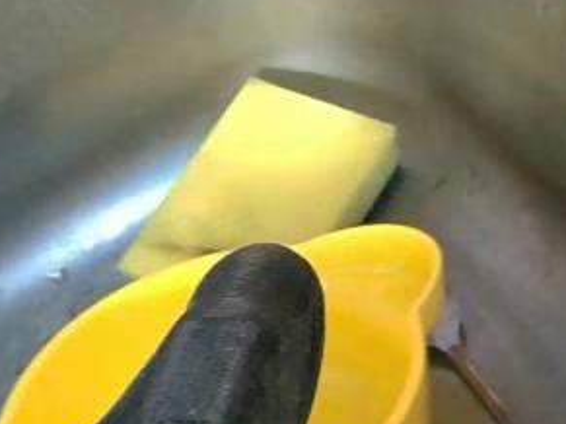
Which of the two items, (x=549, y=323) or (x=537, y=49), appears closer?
(x=537, y=49)

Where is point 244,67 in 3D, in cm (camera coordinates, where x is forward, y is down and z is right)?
(30.8, -5.6, -1.4)

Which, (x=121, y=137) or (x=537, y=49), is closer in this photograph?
(x=537, y=49)

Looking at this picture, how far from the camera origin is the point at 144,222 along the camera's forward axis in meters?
0.318

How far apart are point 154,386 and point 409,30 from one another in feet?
0.760

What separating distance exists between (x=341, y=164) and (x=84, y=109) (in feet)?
0.306

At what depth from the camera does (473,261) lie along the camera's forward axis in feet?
0.918

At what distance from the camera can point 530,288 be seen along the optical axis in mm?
267

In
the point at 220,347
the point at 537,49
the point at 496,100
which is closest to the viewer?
the point at 220,347

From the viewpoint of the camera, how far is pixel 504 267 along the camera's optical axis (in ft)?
0.900

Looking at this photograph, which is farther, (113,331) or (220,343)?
(113,331)

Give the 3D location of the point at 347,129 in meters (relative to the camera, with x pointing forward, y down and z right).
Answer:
(0.298, -0.031, 0.025)

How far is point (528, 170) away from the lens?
26.4cm

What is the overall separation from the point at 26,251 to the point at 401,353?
17.2cm

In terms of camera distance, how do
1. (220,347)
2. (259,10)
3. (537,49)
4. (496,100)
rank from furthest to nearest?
1. (259,10)
2. (496,100)
3. (537,49)
4. (220,347)

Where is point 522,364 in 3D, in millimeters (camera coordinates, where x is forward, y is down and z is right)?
(255, 52, 80)

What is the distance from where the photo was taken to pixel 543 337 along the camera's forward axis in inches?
10.13

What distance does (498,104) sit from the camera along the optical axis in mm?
257

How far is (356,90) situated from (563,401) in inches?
5.59

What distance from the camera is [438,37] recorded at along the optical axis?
26.8cm

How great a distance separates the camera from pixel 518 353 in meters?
0.258

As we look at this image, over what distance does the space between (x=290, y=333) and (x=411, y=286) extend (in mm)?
138
